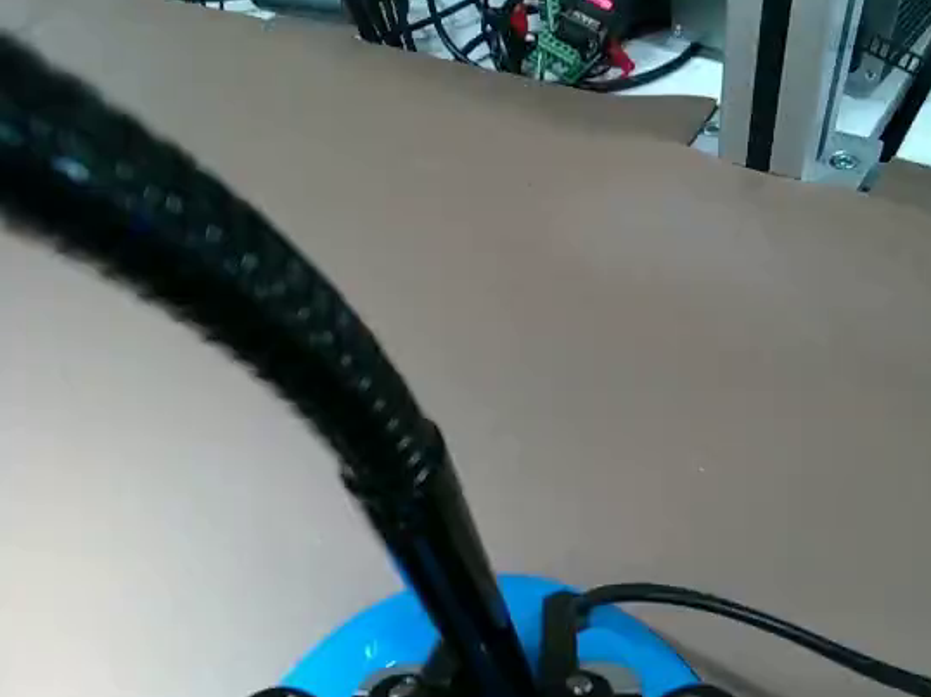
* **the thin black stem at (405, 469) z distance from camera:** 67 mm.
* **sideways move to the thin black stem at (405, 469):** Left: 6 mm.
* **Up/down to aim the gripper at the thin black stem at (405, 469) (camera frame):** Up.
